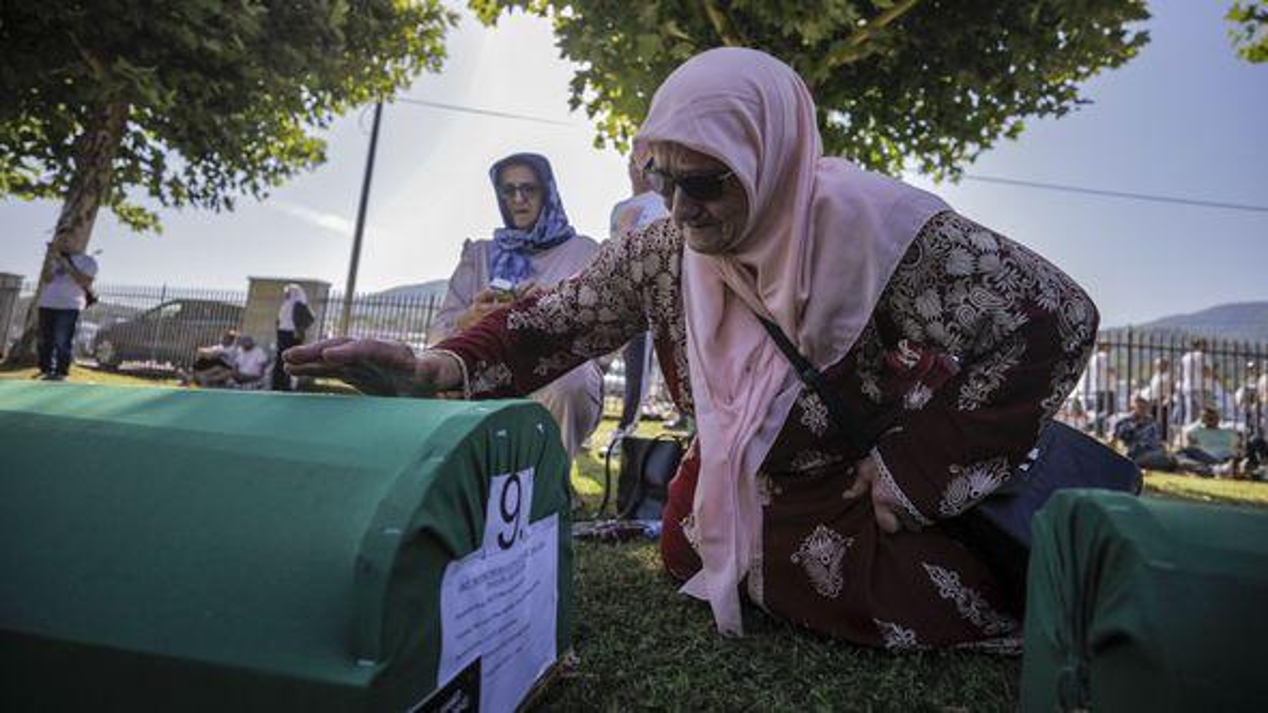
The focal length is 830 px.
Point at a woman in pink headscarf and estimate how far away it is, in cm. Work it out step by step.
Pixel: (854, 314)
Endpoints: (628, 237), (1015, 623)
Size in pixels = √((1015 − 628)² + (623 − 237)²) = 547 px
Actual size ≈ 79.9 cm
Depth = focal length × actual size ÷ size in pixels = 830 × 79.9 ÷ 547 = 121.2 cm
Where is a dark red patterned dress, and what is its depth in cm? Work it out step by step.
Pixel: (910, 361)
Endpoints: (445, 342), (1026, 452)
Size in pixels = √((1026 − 445)² + (452 − 342)²) = 591 px
Actual size ≈ 85.2 cm
Depth = focal length × actual size ÷ size in pixels = 830 × 85.2 ÷ 591 = 119.7 cm
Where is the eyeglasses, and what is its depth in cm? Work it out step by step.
Pixel: (688, 183)
Endpoints: (647, 179), (725, 187)
Size in pixels = √((725 − 647)² + (187 − 179)²) = 78 px
Actual size ≈ 11.0 cm
Depth = focal length × actual size ÷ size in pixels = 830 × 11.0 ÷ 78 = 117.1 cm
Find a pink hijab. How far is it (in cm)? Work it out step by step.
Pixel: (770, 275)
Endpoints: (736, 632), (787, 69)
Size in pixels = √((787 − 736)² + (632 − 69)²) = 565 px
Actual size ≈ 83.1 cm
Depth = focal length × actual size ÷ size in pixels = 830 × 83.1 ÷ 565 = 122.1 cm
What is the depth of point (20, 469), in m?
0.73
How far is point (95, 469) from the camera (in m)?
0.72
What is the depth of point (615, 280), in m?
1.44
